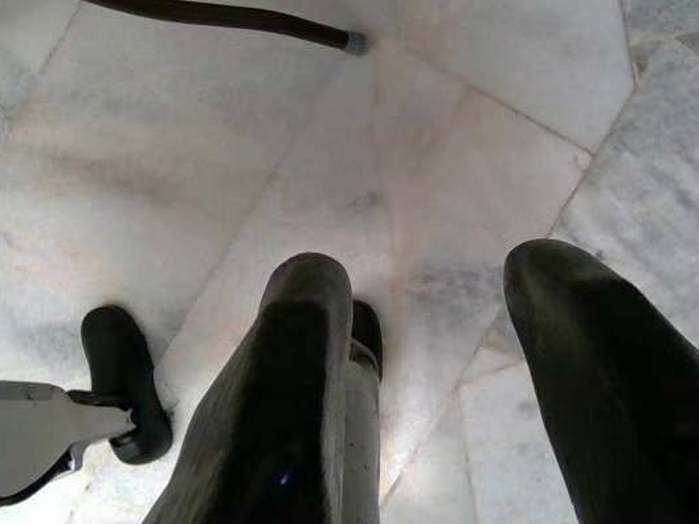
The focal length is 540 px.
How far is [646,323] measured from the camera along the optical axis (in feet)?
0.224

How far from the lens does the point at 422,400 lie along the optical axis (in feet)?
2.070

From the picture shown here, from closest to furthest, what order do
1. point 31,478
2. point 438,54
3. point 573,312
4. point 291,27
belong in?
point 573,312 < point 31,478 < point 291,27 < point 438,54

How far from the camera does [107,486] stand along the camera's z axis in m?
0.673

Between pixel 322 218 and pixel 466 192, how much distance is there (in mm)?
173

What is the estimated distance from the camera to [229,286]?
648 mm

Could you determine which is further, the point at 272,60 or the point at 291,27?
the point at 272,60

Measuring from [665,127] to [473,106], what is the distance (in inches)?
8.83

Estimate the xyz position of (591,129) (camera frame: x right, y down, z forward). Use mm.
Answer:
(283, -156, 607)

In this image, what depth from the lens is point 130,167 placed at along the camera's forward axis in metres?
0.657

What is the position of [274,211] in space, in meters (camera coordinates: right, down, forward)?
(-0.089, -0.062, 0.641)

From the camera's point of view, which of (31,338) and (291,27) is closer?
(291,27)

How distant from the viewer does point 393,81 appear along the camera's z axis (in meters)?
0.623

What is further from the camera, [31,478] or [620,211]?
[620,211]

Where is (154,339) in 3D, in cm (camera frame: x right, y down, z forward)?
(-23.8, 9.4, 66.0)

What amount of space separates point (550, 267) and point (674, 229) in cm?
62.3

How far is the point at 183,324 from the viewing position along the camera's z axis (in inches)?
25.82

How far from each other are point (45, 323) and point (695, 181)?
803 mm

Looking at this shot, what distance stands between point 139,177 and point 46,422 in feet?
1.011

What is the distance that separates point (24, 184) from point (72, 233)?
8.8cm

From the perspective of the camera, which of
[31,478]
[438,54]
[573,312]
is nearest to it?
[573,312]

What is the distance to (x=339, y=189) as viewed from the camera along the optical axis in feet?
2.076

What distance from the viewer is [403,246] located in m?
0.628
